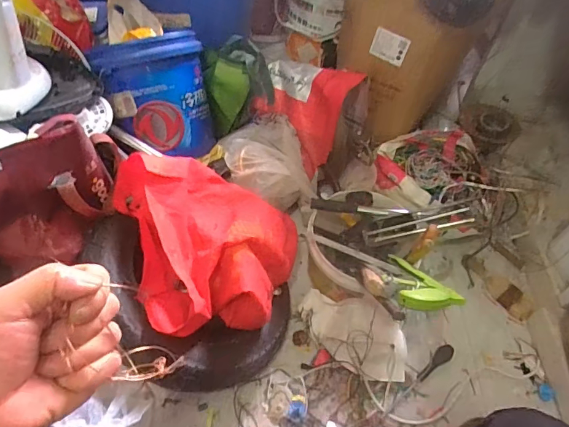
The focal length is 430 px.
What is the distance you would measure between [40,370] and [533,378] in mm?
924

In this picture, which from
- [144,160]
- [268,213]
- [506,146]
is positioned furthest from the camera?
[506,146]

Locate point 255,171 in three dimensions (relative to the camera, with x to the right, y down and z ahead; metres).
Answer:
(-0.062, -0.092, 0.939)

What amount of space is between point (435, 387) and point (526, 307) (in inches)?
11.79

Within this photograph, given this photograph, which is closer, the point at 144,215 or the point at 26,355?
the point at 26,355

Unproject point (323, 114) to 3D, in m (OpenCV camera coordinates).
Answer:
(0.090, -0.229, 0.994)

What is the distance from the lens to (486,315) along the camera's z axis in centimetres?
95.5

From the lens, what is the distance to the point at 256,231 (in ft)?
2.401

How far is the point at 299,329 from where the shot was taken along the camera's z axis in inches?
35.38

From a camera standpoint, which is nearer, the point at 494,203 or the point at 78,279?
the point at 78,279

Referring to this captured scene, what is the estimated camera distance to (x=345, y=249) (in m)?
0.825

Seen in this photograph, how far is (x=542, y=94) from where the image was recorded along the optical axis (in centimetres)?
133.7

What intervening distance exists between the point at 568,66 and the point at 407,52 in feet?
2.313

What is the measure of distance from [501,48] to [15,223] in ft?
4.258

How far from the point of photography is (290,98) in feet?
3.472

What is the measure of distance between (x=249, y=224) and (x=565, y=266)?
2.241ft

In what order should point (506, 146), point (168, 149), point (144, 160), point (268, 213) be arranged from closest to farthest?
point (144, 160) → point (268, 213) → point (168, 149) → point (506, 146)

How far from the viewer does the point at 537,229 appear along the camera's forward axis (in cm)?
99.4

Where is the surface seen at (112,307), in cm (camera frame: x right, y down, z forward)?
(-12.2, 6.7, 30.5)

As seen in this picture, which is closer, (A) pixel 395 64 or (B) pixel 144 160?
(B) pixel 144 160

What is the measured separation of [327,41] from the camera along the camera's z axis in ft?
4.252

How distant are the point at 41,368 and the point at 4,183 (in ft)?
1.520

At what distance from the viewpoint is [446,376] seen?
2.832 ft
